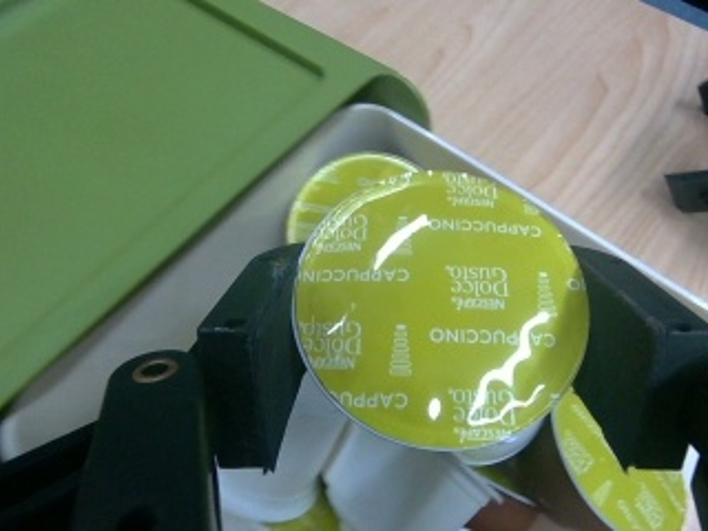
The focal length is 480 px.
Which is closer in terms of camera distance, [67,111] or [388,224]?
[388,224]

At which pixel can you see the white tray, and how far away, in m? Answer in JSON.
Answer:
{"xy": [386, 122], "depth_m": 0.148}

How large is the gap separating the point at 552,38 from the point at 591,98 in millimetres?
60

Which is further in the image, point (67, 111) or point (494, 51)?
point (494, 51)

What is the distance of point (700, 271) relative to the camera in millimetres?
241

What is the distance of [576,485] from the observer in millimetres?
127

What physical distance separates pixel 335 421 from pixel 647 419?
0.267 ft

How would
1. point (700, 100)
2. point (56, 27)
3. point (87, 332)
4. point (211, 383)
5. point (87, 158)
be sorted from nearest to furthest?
point (211, 383)
point (87, 332)
point (87, 158)
point (56, 27)
point (700, 100)

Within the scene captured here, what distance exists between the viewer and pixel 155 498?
5.1cm

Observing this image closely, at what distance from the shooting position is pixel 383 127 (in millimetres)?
150

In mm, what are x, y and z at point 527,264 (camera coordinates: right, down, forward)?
(29, 0, 77)

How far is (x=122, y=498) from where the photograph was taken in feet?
0.167

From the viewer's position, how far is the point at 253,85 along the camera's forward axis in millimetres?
144

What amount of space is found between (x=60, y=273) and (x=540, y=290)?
108mm

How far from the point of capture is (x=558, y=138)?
0.287 m

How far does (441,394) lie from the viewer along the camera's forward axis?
70 millimetres

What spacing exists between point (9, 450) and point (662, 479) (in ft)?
0.556

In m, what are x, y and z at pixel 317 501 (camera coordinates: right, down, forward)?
(-0.010, 0.064, 0.130)

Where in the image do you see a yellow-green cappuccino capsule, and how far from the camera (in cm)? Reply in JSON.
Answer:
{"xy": [441, 308], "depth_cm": 7.4}
